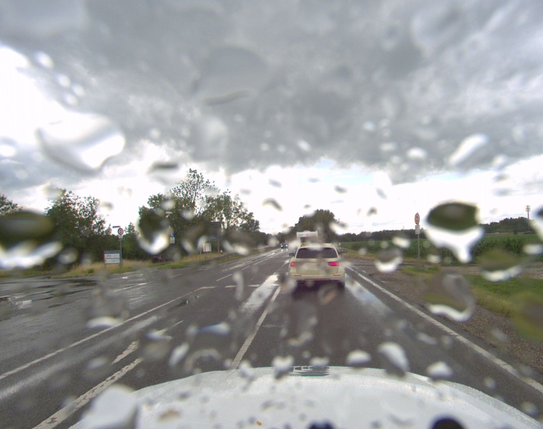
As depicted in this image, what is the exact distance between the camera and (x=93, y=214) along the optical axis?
173 feet

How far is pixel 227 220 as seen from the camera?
60.4 meters

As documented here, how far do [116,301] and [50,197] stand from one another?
43350mm

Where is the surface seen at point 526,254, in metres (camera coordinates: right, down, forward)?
(19.43, 3.00, 23.82)

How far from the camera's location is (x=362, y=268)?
1788cm

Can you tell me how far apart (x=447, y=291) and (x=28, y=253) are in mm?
60777

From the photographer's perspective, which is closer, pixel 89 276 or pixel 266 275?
pixel 266 275

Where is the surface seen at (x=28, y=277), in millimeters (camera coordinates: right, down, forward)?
(-28124, 7364, 41219)

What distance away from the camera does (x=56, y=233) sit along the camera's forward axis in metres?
44.5

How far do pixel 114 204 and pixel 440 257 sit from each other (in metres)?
26.9

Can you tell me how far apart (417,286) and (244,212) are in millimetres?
50695

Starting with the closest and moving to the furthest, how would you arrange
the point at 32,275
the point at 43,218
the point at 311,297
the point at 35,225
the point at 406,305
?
the point at 406,305, the point at 311,297, the point at 32,275, the point at 43,218, the point at 35,225

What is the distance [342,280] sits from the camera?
32.6 ft

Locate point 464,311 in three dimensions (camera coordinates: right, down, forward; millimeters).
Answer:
(4441, 2170, 7194)

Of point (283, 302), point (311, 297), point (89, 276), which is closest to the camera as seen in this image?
point (283, 302)

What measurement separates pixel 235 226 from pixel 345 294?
173 feet

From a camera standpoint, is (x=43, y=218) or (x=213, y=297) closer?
(x=213, y=297)

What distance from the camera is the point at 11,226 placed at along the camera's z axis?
53572 mm

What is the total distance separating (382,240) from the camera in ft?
171

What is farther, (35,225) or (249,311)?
(35,225)

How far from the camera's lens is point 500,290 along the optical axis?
11.2 m

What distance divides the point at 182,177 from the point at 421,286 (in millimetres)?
38332

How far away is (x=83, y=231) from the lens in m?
49.8
